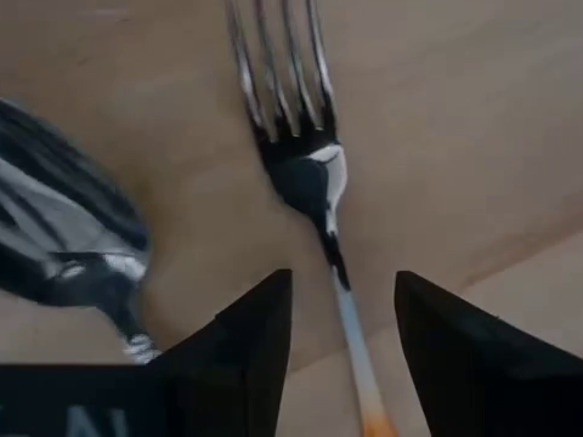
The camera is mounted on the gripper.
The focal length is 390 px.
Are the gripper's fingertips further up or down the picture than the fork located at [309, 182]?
down
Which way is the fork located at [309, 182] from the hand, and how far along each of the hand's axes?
left 1.1 centimetres, up 2.9 centimetres and forward 0.8 centimetres
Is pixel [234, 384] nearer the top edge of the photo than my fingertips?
no
